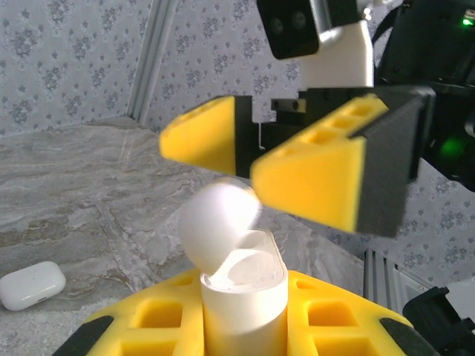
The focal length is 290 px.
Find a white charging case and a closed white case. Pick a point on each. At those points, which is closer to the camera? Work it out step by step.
White charging case: pixel (243, 293), depth ≈ 5.9 cm
Closed white case: pixel (30, 284), depth ≈ 31.4 cm
Compare the depths: 5.9 < 31.4
Closer: white charging case
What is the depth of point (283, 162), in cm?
9.2
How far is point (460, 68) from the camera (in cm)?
17.1
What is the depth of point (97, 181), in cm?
52.8
